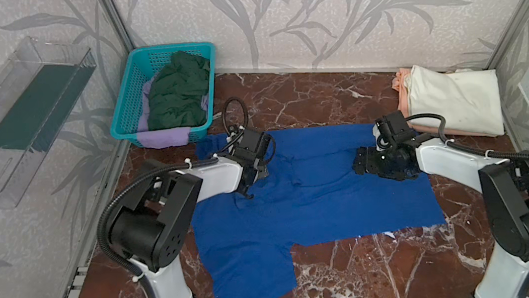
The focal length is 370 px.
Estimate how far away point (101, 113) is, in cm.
104.3
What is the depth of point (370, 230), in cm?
89.0
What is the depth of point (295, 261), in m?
0.845
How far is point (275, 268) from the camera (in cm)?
83.7
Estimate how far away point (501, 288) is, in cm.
59.1
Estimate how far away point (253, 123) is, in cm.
110.9
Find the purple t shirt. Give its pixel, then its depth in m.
(159, 139), 0.943 m
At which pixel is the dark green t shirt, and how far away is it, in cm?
(178, 92), 108.7 cm
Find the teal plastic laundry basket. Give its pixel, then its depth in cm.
(141, 62), 117.7 cm
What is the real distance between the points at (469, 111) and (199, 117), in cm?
78.9
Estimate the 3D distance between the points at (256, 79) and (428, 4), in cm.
59.1
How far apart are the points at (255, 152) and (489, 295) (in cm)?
50.8
